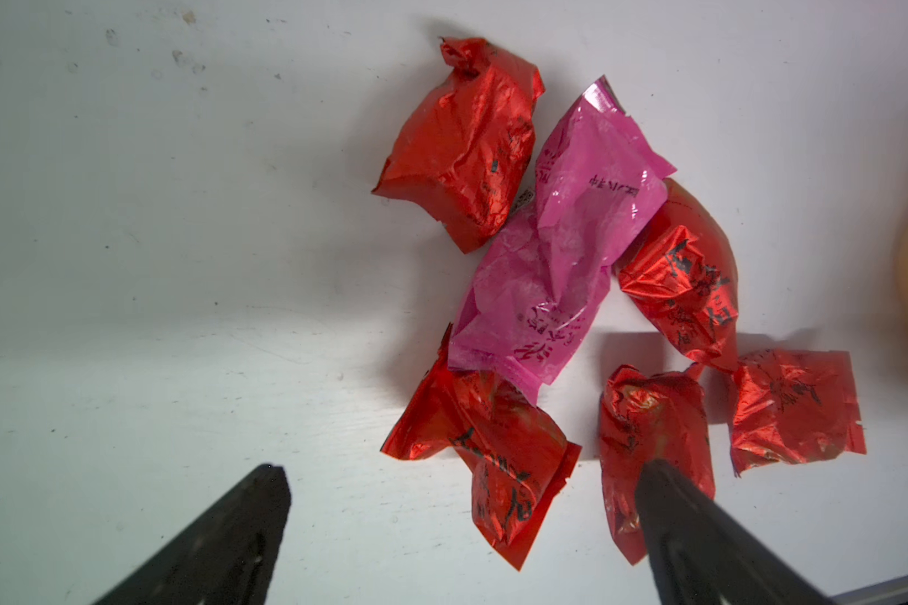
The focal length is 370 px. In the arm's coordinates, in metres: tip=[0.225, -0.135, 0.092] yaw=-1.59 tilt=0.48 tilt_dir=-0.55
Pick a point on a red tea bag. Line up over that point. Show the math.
Red tea bag: pixel (469, 413)
Going straight down, the gripper lands at: (433, 395)
Gap right in the image ~ 0.013 m
Gap up in the image ~ -0.006 m
Image right, in the arm's axes = (cos(yaw), sin(yaw)) = (cos(-1.59), sin(-1.59)) = (-0.019, -1.000)
Image up, in the arm's axes = (-sin(yaw), cos(yaw)) = (1.000, -0.019)
Move = gap right * image right + gap up * image up = 0.013 * (-0.019, -1.000) + (-0.006) * (1.000, -0.019) = (-0.006, -0.013) m
New position = tip + move = (0.225, -0.135) + (-0.006, -0.013) = (0.219, -0.148) m
Distance to move = sqrt((-0.006)**2 + (-0.013)**2) = 0.014 m
Lined up to begin with (within 0.02 m)? 0.014 < 0.02, so yes
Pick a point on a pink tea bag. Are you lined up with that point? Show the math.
Pink tea bag: pixel (543, 279)
Going straight down, the gripper lands at: (433, 395)
Gap right in the image ~ 0.044 m
Gap up in the image ~ 0.043 m
Image right, in the arm's axes = (cos(yaw), sin(yaw)) = (cos(-1.59), sin(-1.59)) = (-0.019, -1.000)
Image up, in the arm's axes = (-sin(yaw), cos(yaw)) = (1.000, -0.019)
Move = gap right * image right + gap up * image up = 0.044 * (-0.019, -1.000) + 0.043 * (1.000, -0.019) = (0.042, -0.045) m
New position = tip + move = (0.225, -0.135) + (0.042, -0.045) = (0.267, -0.180) m
Distance to move = sqrt(0.042**2 + (-0.045)**2) = 0.062 m
Lined up (within 0.02 m)? 0.062 >= 0.02, so no
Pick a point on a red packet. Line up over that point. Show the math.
Red packet: pixel (455, 168)
Going straight down, the gripper lands at: (433, 395)
Gap right in the image ~ 0.008 m
Gap up in the image ~ 0.083 m
Image right, in the arm's axes = (cos(yaw), sin(yaw)) = (cos(-1.59), sin(-1.59)) = (-0.019, -1.000)
Image up, in the arm's axes = (-sin(yaw), cos(yaw)) = (1.000, -0.019)
Move = gap right * image right + gap up * image up = 0.008 * (-0.019, -1.000) + 0.083 * (1.000, -0.019) = (0.083, -0.010) m
New position = tip + move = (0.225, -0.135) + (0.083, -0.010) = (0.308, -0.145) m
Distance to move = sqrt(0.083**2 + (-0.010)**2) = 0.084 m
Lined up to begin with (within 0.02 m)? 0.084 >= 0.02, so no
